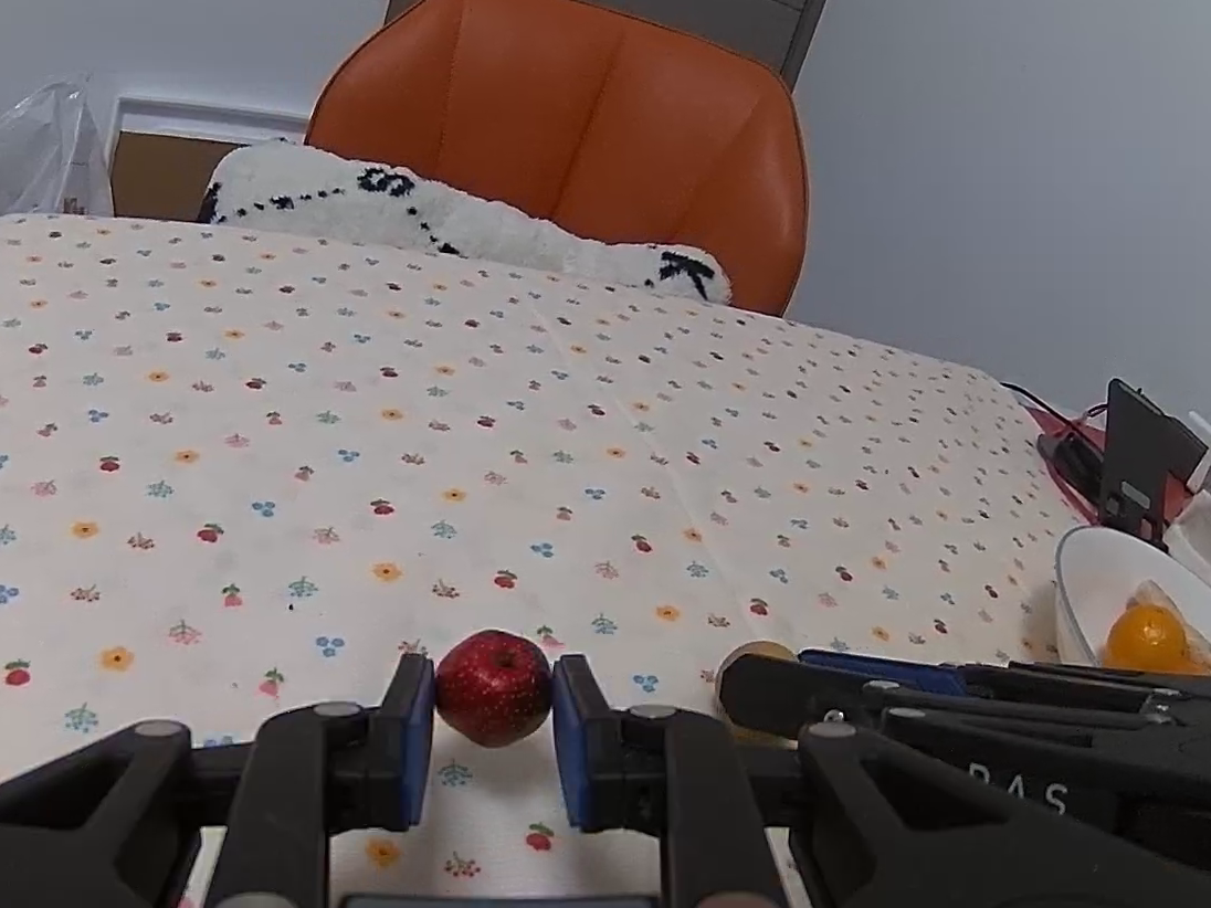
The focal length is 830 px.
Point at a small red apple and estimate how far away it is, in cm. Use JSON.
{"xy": [493, 687], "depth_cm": 14.5}
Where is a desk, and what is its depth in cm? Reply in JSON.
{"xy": [286, 450], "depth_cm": 26.8}
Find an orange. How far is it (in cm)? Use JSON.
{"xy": [1148, 640], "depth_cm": 25.4}
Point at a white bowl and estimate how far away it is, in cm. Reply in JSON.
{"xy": [1104, 566], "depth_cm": 30.5}
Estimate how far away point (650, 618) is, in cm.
24.8
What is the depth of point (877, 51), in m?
1.329
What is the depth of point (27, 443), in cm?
23.3
